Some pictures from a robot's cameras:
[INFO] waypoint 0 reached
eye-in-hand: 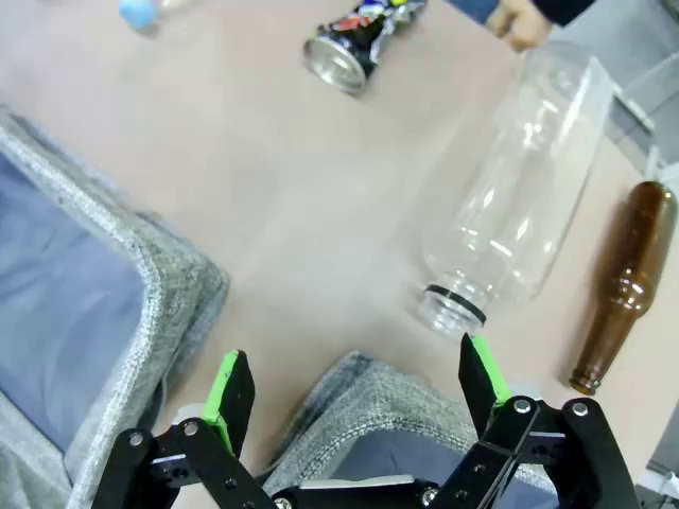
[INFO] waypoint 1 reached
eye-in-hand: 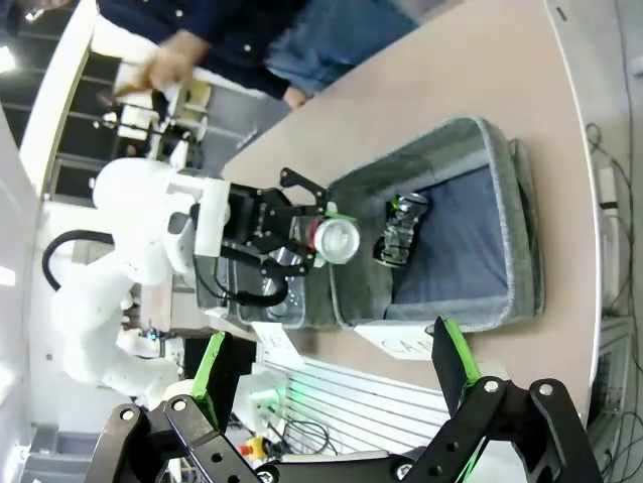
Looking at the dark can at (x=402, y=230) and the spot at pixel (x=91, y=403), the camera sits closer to the dark can at (x=402, y=230).
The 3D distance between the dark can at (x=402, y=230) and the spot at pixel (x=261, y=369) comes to 774 millimeters.
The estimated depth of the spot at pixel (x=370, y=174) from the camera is 507 millimeters.
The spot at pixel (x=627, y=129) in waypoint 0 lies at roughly 1304 millimeters from the camera.
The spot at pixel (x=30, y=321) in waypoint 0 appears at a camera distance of 188 millimeters.
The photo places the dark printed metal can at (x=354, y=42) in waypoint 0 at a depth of 227 millimeters.
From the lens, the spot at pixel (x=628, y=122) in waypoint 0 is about 1310 millimeters away.
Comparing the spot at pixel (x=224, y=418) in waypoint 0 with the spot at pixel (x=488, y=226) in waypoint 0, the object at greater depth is the spot at pixel (x=488, y=226) in waypoint 0.
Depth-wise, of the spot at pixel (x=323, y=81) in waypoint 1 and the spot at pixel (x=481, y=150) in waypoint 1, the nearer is the spot at pixel (x=481, y=150) in waypoint 1.
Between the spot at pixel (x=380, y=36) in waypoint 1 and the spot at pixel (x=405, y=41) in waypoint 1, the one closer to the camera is the spot at pixel (x=405, y=41) in waypoint 1.
